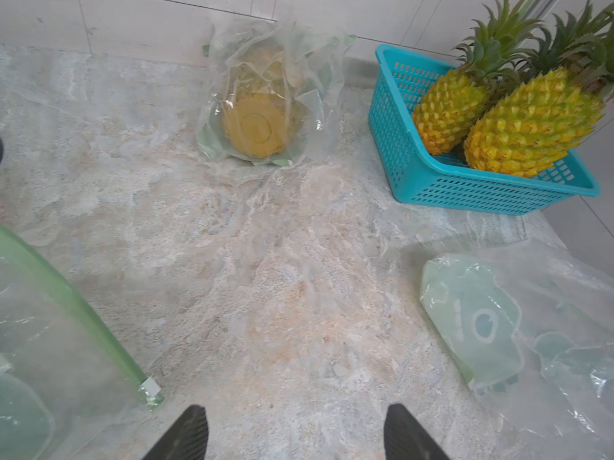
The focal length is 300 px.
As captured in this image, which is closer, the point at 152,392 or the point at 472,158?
the point at 152,392

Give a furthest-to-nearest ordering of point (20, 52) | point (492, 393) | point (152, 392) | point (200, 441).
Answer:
1. point (20, 52)
2. point (492, 393)
3. point (152, 392)
4. point (200, 441)

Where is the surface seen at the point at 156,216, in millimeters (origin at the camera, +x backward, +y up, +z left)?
(-333, 13, 168)

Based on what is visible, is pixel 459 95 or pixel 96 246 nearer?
pixel 96 246

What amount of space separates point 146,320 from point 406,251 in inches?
13.06

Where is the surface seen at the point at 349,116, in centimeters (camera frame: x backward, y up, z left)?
(-55.4, 19.0, -7.5)

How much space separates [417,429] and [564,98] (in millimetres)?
475

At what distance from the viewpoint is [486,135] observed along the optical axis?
455 millimetres

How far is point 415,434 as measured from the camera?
0.08 m

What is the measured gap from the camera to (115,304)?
275 millimetres

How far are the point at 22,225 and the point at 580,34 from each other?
0.71m

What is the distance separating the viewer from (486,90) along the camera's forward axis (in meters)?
0.48

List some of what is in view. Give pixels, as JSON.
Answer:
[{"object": "clear zip-top bag", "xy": [261, 104]}]

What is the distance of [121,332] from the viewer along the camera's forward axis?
26.5 cm

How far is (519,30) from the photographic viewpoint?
16.97 inches

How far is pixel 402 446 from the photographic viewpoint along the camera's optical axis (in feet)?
0.24

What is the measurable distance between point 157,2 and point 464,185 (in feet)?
1.64

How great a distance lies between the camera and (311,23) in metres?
0.53
